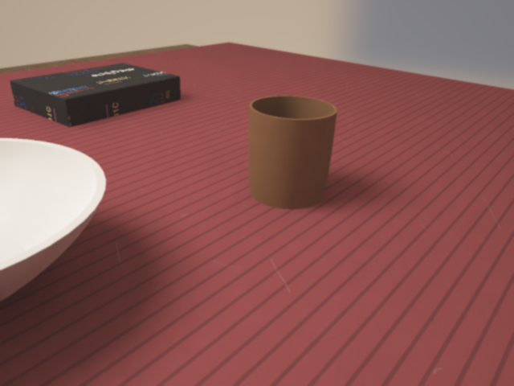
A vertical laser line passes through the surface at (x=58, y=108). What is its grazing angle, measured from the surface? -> 0 deg
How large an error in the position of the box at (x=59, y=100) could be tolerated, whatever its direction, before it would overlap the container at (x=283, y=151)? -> 0.188 meters
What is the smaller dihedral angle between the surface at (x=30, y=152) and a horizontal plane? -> 62 deg
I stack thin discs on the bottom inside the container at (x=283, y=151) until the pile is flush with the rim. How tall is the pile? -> 0.054 meters
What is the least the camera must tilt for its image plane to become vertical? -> 26 deg
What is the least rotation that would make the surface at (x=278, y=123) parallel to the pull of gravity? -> 0 deg
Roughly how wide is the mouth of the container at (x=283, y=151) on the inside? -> 0.050 meters
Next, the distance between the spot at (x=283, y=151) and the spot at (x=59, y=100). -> 0.235 meters
